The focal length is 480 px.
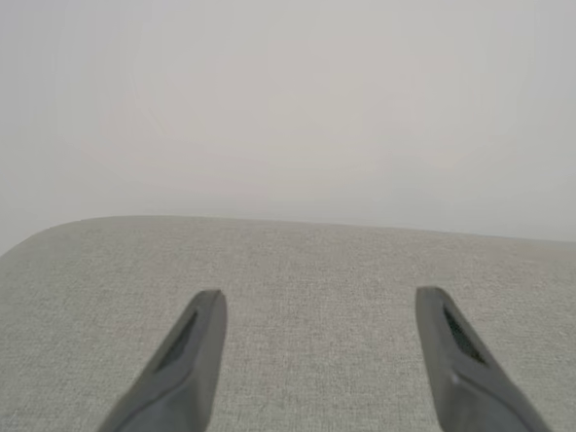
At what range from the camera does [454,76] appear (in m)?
0.551

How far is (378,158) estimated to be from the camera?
1.974 feet

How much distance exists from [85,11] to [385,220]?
1.418 feet

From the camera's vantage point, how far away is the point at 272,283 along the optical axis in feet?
1.128

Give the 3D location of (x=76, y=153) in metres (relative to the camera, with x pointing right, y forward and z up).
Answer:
(-0.261, 0.611, 0.078)

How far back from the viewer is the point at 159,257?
15.10 inches

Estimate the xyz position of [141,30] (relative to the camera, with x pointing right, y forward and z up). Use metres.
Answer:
(-0.161, 0.540, 0.205)

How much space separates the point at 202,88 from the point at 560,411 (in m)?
0.482

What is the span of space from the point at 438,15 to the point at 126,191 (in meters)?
0.437

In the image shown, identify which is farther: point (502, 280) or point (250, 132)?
point (250, 132)

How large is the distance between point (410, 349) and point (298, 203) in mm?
371

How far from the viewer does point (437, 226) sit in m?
0.644

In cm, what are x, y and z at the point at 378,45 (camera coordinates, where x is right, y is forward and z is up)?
(10.2, 53.8, 19.5)

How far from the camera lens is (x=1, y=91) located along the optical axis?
572 mm

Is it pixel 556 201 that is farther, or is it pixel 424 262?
pixel 556 201

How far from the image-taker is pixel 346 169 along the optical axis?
2.004 feet

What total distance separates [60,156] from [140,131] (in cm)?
10.7

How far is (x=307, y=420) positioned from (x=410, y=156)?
424 mm

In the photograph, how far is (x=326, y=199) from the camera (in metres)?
0.631

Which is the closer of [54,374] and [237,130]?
[54,374]

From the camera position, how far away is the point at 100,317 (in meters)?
0.323
